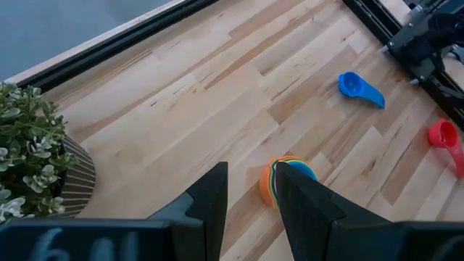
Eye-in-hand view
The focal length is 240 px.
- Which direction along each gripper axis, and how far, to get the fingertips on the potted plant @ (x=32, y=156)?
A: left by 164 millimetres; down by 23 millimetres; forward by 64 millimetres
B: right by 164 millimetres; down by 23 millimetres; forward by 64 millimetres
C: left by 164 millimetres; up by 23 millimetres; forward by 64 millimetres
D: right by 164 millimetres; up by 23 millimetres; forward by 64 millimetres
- A
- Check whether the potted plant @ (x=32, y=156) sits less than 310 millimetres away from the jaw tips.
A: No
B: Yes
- B
